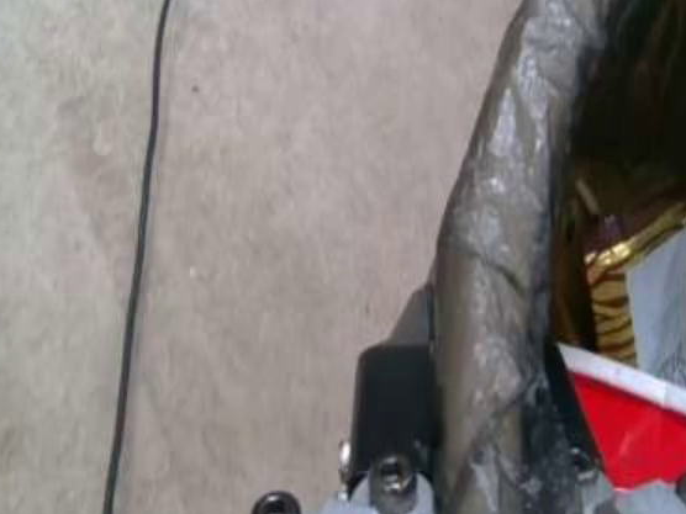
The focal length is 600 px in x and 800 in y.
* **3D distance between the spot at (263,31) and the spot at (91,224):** 23 cm
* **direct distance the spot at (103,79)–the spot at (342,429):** 35 cm
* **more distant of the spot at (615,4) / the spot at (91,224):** the spot at (91,224)
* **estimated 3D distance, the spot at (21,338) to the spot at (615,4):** 45 cm
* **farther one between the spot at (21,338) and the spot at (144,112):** the spot at (144,112)
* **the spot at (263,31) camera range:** 63 cm
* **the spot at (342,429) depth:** 43 cm
